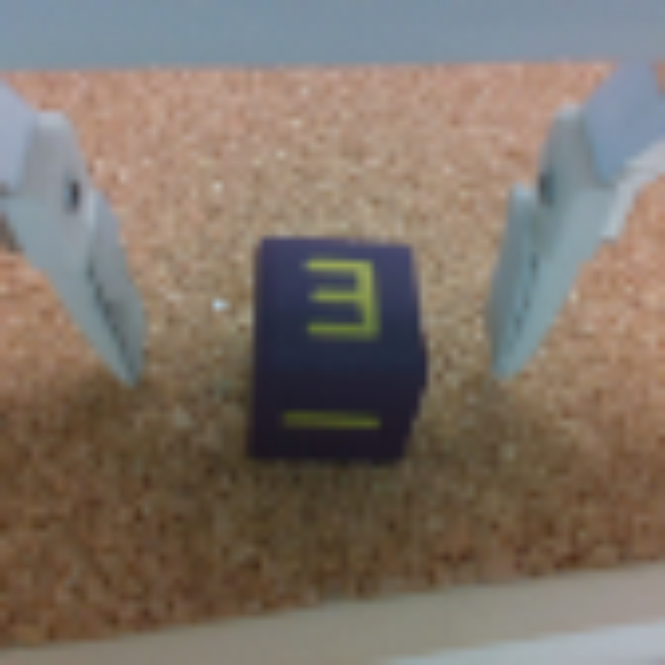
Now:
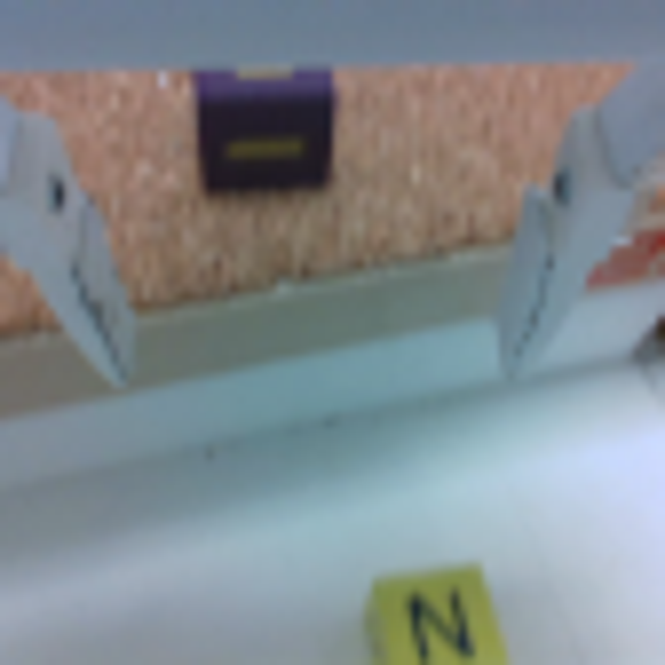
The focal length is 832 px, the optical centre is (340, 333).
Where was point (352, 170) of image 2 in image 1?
[430, 440]
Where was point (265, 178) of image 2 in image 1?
[325, 451]
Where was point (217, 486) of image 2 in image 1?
out of view
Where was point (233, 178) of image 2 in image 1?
[286, 448]
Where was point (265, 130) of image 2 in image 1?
[333, 406]
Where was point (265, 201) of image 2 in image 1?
[321, 476]
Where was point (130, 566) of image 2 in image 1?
out of view
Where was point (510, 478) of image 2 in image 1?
out of view
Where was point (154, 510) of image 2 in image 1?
out of view
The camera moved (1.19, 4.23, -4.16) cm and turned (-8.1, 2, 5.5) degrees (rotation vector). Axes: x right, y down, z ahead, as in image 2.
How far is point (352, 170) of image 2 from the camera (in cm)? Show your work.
Match in image 1: (430, 440)
Lens distortion: small
Corrected for the turn = (430, 440) rotated by (8.1, -2, -5.5) degrees = (404, 314)
Disparity in y = 314 - 170 = 144 px
Pixels from centre = 314 - 333 = -19 px
Depth = (focal length × move down - pixels from centre × move ahead) / disparity = (832 × 4.23 - (-19) × (-4.16)) / 144 = (3519.36 - 79.04) / 144 = 3440.32 / 144 = 23.9 cm
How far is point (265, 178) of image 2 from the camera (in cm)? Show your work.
Match in image 1: (325, 451)
Lens distortion: small
Corrected for the turn = (325, 451) rotated by (8.1, -2, -5.5) degrees = (302, 335)
Disparity in y = 335 - 178 = 157 px
Pixels from centre = 335 - 333 = 2 px
Depth = (focal length × move down - pixels from centre × move ahead) / disparity = (832 × 4.23 - 2 × (-4.16)) / 157 = (3519.36 - (-8.32)) / 157 = 3527.68 / 157 = 22.5 cm
